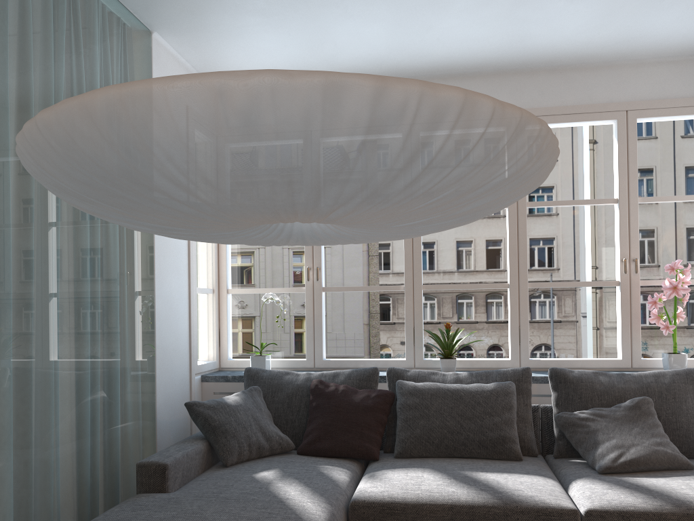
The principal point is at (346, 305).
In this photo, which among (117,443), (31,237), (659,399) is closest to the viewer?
(31,237)

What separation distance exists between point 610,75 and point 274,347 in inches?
2363

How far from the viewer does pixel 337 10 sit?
313 cm

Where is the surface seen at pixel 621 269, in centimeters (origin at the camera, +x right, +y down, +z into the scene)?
(175, -23, 383)

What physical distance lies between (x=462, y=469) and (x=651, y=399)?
1.09 metres

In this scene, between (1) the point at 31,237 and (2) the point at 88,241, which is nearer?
(1) the point at 31,237

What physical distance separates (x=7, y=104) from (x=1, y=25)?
280 mm

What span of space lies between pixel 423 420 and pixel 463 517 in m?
0.76

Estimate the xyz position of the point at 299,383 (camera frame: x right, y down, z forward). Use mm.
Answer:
(-276, 457, 3515)

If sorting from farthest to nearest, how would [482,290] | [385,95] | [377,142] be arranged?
[482,290], [377,142], [385,95]

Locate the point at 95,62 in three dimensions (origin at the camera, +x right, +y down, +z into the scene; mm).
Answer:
(-1172, -1129, 2789)

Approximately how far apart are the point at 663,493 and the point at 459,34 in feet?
8.54

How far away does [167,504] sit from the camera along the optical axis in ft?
8.03

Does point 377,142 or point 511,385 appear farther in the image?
point 511,385

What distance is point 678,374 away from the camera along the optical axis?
127 inches

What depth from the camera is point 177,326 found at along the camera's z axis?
3.61 meters

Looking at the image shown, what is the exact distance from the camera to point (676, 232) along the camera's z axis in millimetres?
47611

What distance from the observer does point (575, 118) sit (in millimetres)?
3885

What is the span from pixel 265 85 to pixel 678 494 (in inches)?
95.1

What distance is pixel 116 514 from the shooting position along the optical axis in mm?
2340

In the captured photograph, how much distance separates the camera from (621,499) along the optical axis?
248cm

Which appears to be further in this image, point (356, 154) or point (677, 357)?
point (677, 357)

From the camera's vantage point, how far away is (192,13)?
315cm
